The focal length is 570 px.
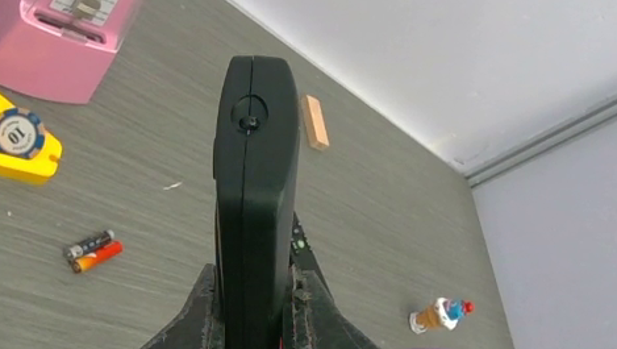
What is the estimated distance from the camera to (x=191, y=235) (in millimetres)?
508

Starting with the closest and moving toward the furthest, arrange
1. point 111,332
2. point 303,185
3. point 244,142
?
point 244,142, point 111,332, point 303,185

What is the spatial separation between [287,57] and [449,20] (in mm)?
249

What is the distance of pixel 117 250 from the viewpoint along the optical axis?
0.43 meters

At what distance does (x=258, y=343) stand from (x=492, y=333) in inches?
33.92

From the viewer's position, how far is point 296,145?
0.303 feet

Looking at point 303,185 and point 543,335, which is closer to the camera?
point 303,185

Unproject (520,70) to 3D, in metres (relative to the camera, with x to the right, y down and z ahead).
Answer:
(0.343, -0.168, 0.955)

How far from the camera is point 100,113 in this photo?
0.50 metres

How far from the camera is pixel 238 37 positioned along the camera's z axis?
28.96 inches

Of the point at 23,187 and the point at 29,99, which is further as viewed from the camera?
the point at 29,99

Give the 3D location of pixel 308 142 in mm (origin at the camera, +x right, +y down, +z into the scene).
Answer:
(-1, -40, 739)

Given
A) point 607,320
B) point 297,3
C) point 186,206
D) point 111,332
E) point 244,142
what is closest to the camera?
point 244,142

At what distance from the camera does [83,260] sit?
40.2 centimetres

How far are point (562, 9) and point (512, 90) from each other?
0.528ft

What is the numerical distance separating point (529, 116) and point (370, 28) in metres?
0.38

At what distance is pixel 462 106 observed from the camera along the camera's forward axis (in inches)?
39.74

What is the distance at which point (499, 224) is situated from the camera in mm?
1082

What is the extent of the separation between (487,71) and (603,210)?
301 millimetres

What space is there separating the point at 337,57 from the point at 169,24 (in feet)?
1.05

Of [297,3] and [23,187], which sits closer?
[23,187]

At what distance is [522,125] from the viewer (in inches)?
41.82

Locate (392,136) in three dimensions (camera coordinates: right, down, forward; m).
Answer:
(0.137, -0.062, 0.951)
